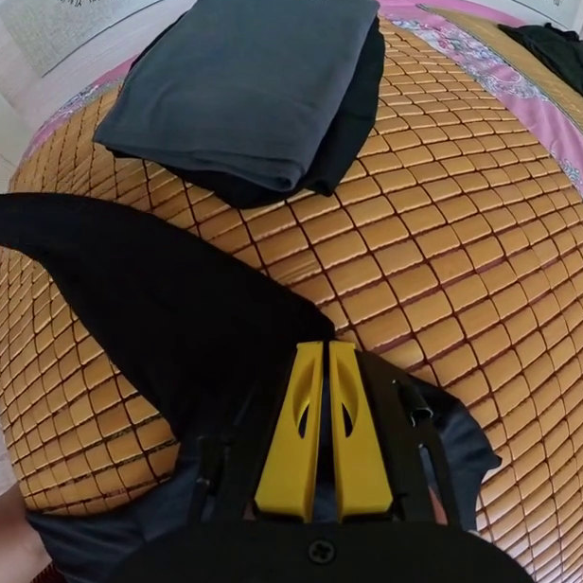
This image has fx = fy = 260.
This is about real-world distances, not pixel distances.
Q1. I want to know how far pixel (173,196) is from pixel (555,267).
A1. 15.8 in.

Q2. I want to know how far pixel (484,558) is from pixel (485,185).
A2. 12.2 in.

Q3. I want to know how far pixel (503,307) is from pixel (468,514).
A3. 7.2 in.

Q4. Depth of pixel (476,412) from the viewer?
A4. 6.4 in.

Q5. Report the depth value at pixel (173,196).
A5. 10.2 in.

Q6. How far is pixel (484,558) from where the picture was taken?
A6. 1.0 in.

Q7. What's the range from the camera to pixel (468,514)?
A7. 5.2 in.

